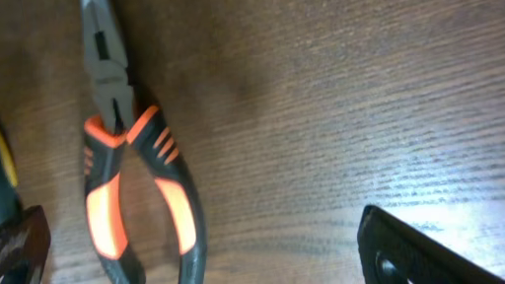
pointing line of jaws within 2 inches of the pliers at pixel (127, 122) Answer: Yes.
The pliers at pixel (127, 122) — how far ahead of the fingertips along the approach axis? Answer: 1.8 inches.
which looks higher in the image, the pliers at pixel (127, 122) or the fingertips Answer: The pliers at pixel (127, 122).
